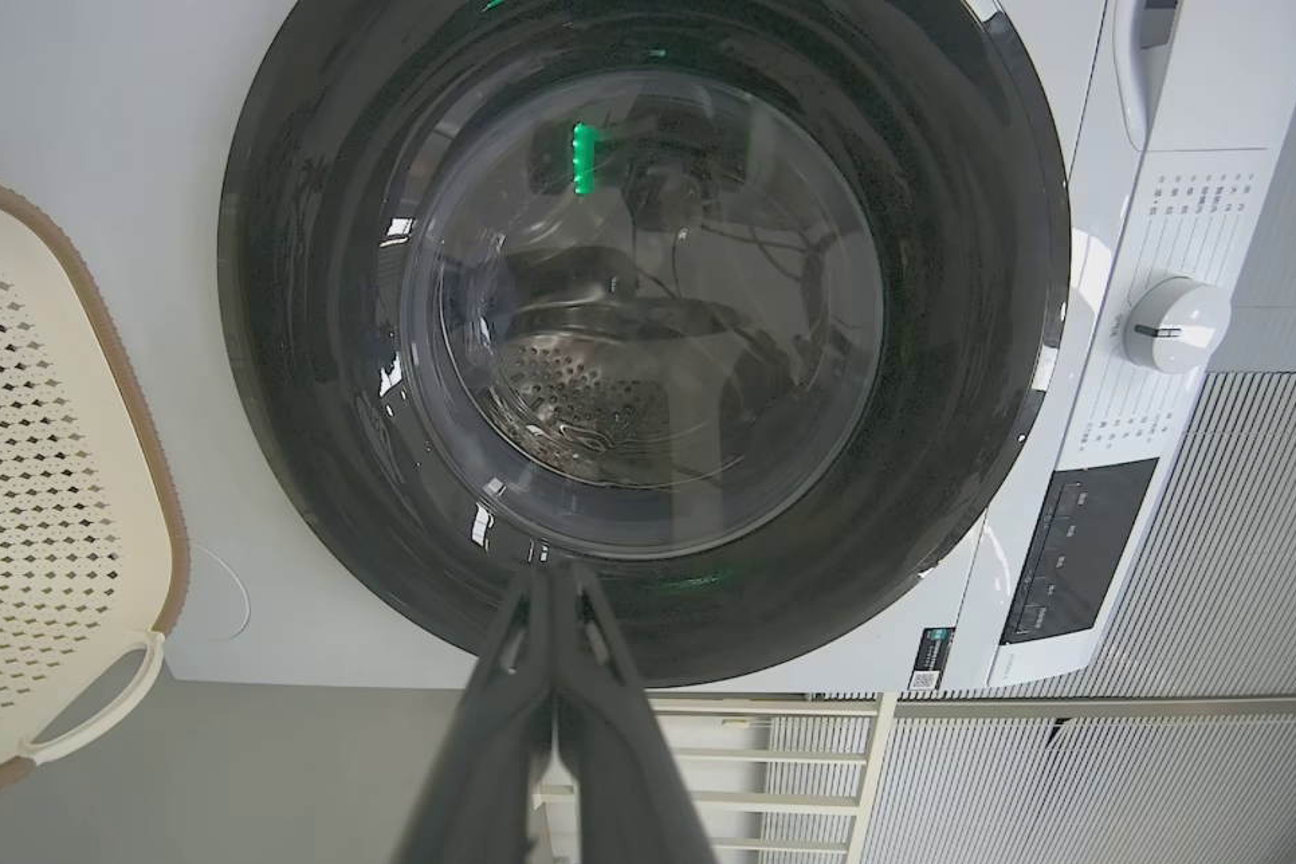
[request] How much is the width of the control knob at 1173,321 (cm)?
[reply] roughly 4.8 cm
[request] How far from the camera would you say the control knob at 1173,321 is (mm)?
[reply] Somewhere near 327 mm.
